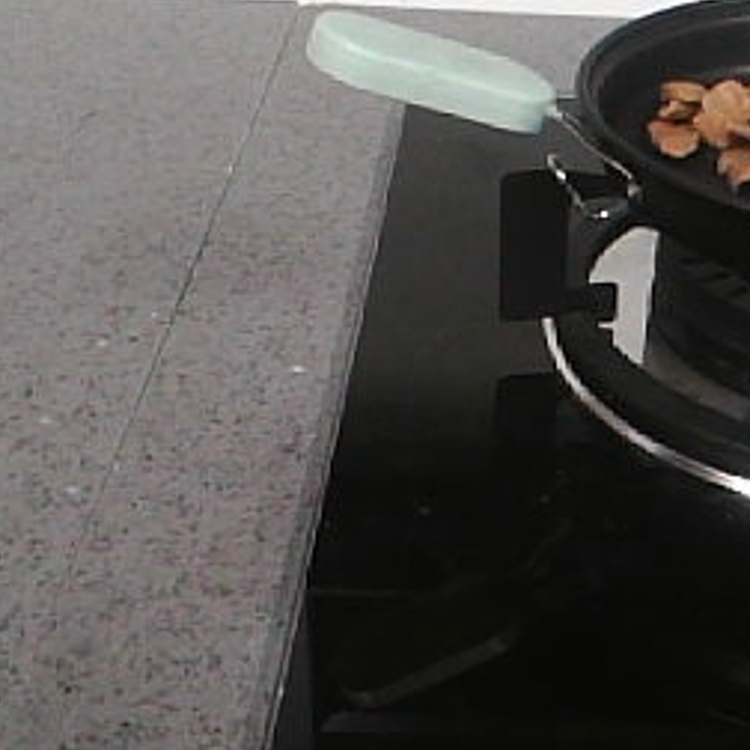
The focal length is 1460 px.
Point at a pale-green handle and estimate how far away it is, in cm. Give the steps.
Location: (412, 66)
Endpoints: (312, 37), (552, 106)
Size in the image = √((552 - 312)² + (106 - 37)²) = 250 px
Physical size ≈ 6.3 cm
Depth = focal length · physical size / size in the image = 1460 · 6.3 / 250 = 36.8 cm
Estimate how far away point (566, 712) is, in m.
0.332
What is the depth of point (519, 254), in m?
0.426
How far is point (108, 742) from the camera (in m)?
0.325
